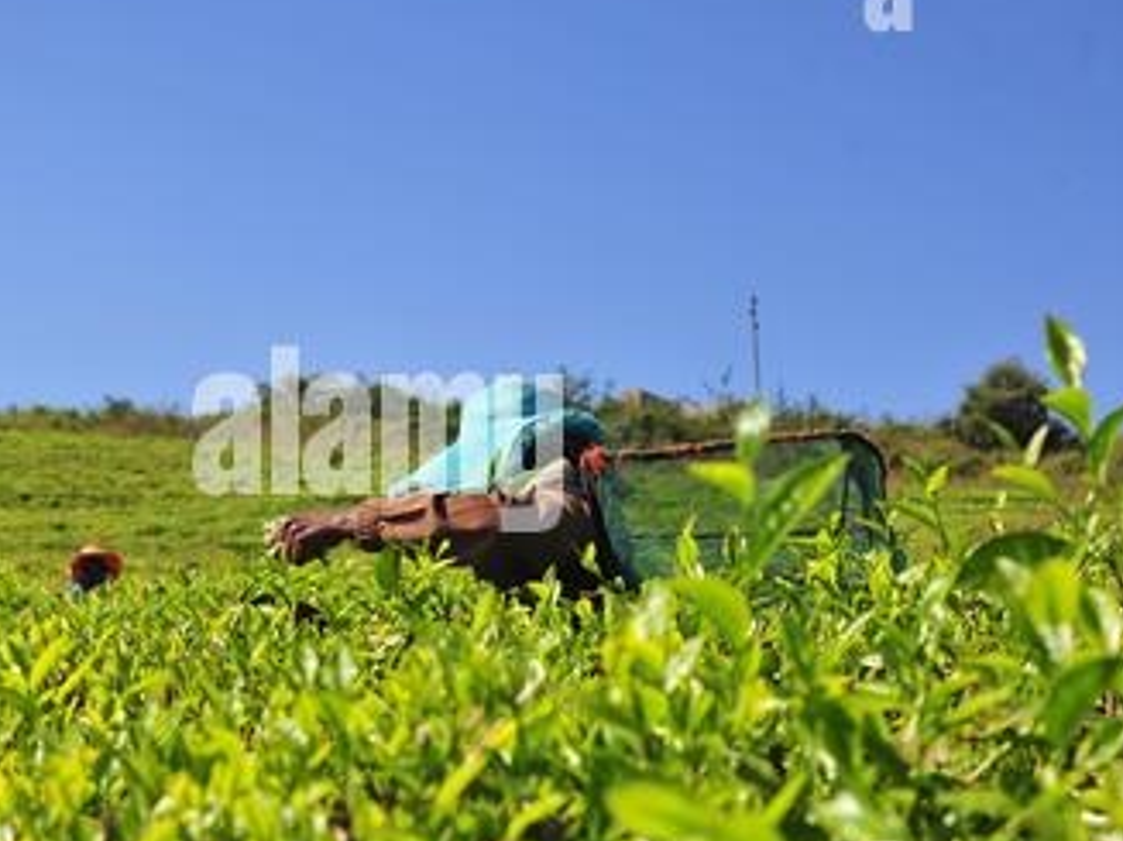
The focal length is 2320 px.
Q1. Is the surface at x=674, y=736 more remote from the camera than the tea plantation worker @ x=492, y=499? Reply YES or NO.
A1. NO

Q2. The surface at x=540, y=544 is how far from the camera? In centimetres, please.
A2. 493 centimetres

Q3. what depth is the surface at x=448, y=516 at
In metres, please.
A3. 4.80 metres

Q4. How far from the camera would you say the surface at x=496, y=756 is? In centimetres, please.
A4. 297 centimetres

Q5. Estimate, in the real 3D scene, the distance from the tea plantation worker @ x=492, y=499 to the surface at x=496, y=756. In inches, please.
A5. 77 inches

